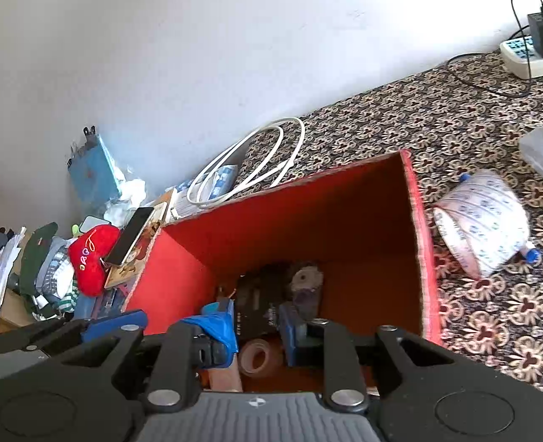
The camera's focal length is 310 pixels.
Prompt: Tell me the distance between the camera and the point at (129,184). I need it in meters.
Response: The point at (129,184) has a depth from the camera of 0.808 metres.

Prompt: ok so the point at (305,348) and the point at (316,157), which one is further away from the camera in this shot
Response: Of the point at (305,348) and the point at (316,157), the more distant from the viewpoint is the point at (316,157).

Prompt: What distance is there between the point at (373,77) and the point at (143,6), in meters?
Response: The actual distance between the point at (373,77) and the point at (143,6) is close to 0.483 metres.

